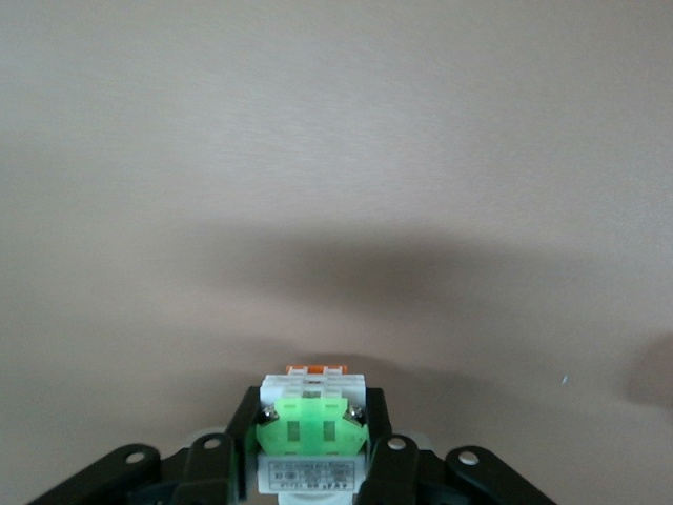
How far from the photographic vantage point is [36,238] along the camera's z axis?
18.4 cm

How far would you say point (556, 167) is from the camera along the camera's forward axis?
171 millimetres

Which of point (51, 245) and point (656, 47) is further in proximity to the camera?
point (51, 245)

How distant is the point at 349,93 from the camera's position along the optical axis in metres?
0.169

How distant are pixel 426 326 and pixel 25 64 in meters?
0.207

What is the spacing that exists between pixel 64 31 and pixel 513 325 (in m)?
0.231

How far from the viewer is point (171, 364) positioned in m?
0.190

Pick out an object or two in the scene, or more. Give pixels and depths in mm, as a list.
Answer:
- green-faced switch [310,442]: 137 mm

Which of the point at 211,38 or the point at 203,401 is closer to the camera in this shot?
the point at 211,38

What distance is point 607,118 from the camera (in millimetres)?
167

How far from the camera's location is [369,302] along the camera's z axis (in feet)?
0.597

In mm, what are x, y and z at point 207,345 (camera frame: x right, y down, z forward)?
(-61, 41, 188)

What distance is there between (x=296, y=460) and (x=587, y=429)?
0.456 feet

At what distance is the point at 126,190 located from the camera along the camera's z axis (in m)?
0.179

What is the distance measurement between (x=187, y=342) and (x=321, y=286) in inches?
2.67

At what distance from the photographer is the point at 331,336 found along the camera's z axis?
0.606 ft

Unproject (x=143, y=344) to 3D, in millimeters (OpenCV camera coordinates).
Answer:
(-92, 41, 189)
